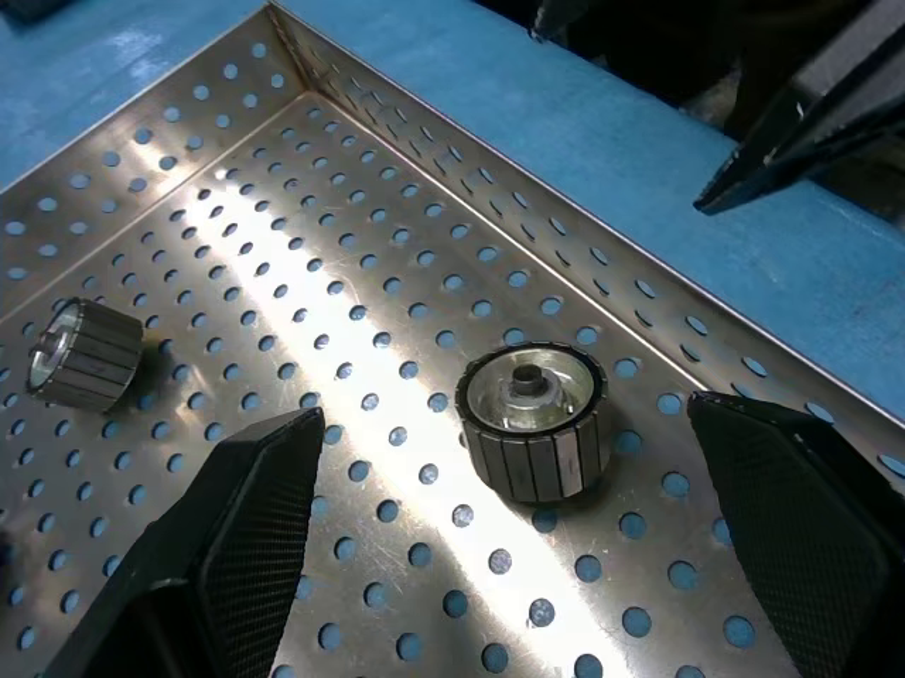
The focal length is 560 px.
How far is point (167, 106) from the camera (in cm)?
23.0
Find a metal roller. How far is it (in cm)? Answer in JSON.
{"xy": [86, 353], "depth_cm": 18.1}
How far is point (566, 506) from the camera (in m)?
0.144
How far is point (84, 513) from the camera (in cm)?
17.6
